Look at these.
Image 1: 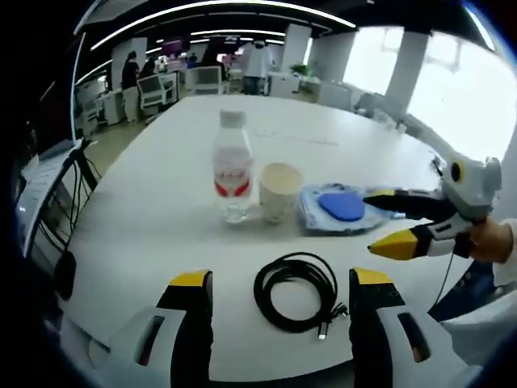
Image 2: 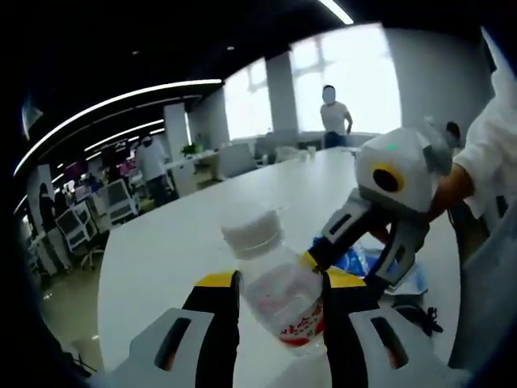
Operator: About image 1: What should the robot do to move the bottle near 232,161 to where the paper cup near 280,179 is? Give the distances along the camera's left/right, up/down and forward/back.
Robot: right 0.057 meters, down 0.016 meters, forward 0.057 meters
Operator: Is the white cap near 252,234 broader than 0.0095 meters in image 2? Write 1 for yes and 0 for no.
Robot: 1
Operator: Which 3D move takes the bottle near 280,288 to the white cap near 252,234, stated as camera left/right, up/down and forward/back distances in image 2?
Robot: left 0.015 meters, up 0.033 meters, back 0.002 meters
